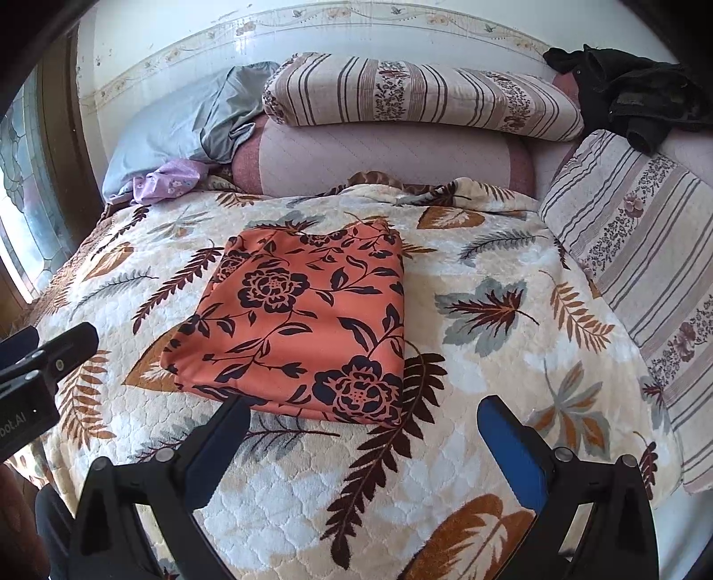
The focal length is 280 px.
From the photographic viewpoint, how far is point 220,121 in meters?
0.509

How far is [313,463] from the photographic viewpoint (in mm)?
209

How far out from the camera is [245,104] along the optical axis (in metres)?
0.545

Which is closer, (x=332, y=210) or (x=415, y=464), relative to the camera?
(x=415, y=464)

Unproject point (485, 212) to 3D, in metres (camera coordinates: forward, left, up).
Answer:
(0.553, -0.285, 0.233)

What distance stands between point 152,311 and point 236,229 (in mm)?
234

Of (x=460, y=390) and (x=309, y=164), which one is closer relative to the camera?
(x=460, y=390)

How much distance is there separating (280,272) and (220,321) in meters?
0.094

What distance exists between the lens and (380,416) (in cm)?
21.8

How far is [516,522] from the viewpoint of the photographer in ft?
0.535

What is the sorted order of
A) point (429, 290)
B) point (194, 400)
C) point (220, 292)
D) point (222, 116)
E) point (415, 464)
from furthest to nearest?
point (222, 116) → point (429, 290) → point (220, 292) → point (194, 400) → point (415, 464)

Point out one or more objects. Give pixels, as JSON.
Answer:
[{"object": "striped pillow", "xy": [642, 249]}]

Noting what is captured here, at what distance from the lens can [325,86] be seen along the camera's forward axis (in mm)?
393

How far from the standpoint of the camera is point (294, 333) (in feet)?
0.841

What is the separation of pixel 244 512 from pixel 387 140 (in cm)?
68.8

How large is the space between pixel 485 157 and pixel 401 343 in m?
0.567

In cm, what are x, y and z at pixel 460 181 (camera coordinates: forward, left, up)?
(51.6, -21.4, 28.6)

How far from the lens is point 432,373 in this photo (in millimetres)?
282
